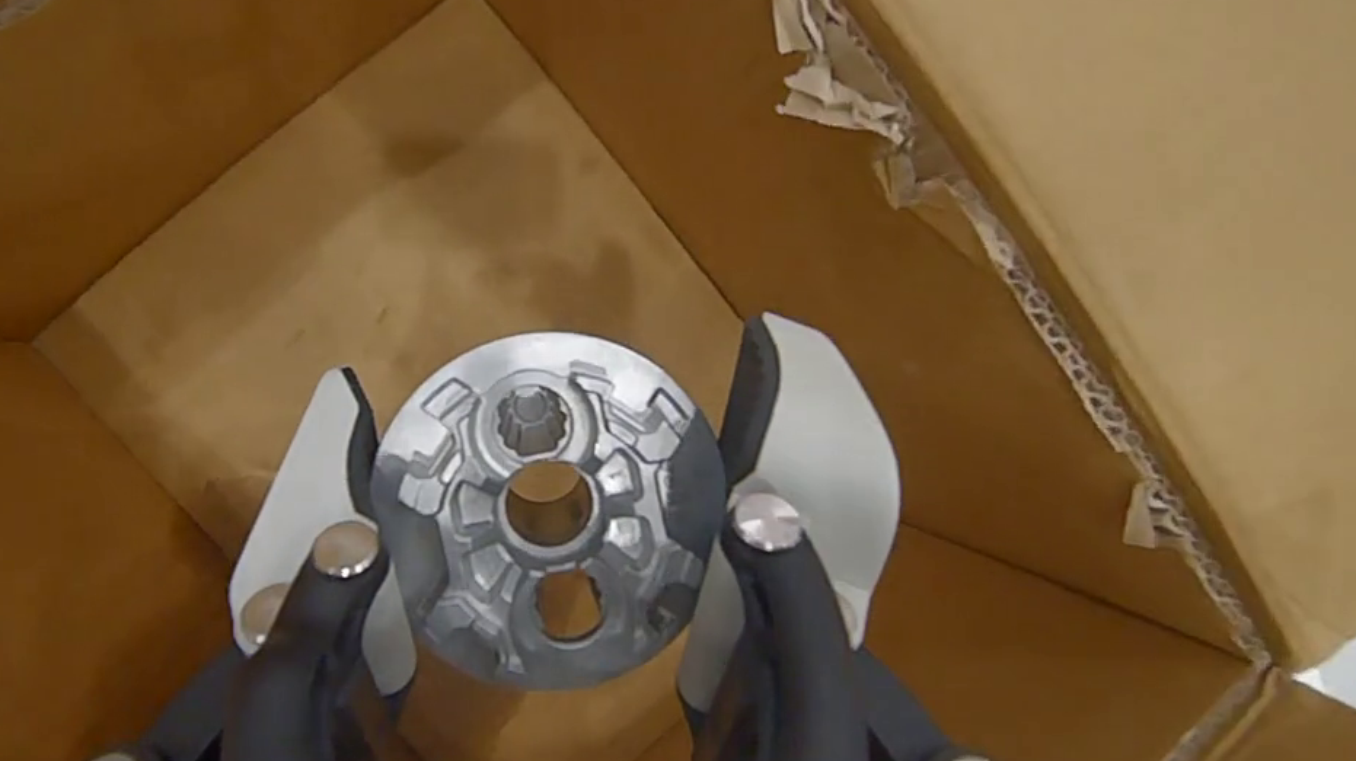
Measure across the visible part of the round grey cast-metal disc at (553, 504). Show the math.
Actual size ≈ 6.0 cm
Edge pixels: (501, 339), (609, 677)
Apparent size = √((609 - 501)² + (677 - 339)²) = 355 px
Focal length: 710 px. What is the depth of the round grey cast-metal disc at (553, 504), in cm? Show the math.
Depth = focal length · actual size / apparent size = 710 · 6.0 / 355 = 12.0 cm
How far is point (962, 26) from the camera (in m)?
0.133
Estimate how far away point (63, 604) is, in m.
0.184
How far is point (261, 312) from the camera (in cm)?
26.9
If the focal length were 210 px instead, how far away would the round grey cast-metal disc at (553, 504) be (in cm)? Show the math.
Depth = focal length · actual size / apparent size = 210 · 6.0 / 355 = 3.5 cm
